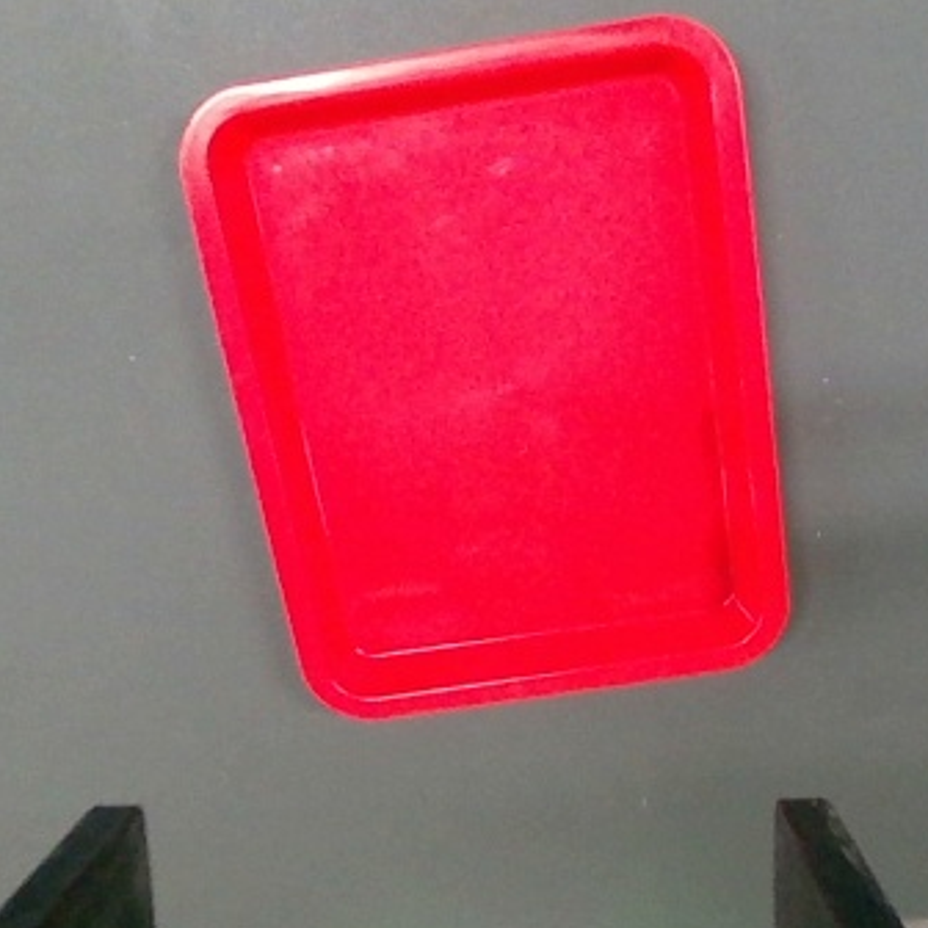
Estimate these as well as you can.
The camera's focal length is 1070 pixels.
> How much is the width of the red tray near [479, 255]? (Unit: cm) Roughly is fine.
About 27 cm.
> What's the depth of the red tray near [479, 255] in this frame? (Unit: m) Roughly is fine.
About 0.54 m.
